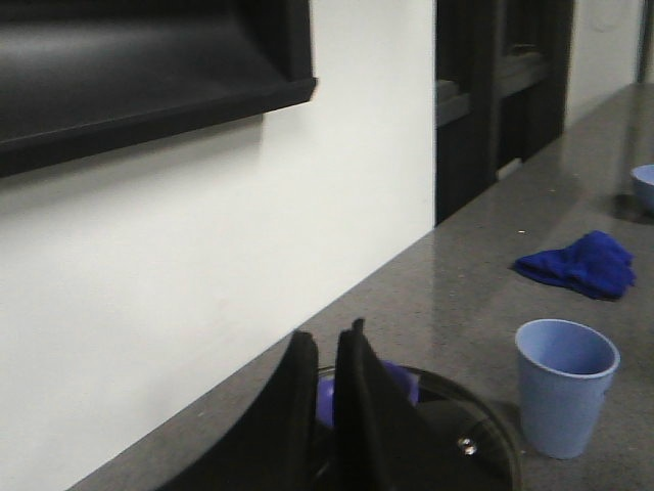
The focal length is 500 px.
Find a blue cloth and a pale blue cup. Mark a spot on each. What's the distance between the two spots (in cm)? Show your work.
Blue cloth: pixel (578, 265), depth ≈ 73.7 cm
Pale blue cup: pixel (565, 387), depth ≈ 42.2 cm
Difference in the image plane ≈ 18.3 cm
Depth difference = 73.7 - 42.2 = 31.5 cm
Total distance = √(difference in the image plane² + depth difference²) = √(18.3² + 31.5²) = 36.4 cm
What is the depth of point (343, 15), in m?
0.615
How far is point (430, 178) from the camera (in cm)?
89.2
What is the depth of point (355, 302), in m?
0.719
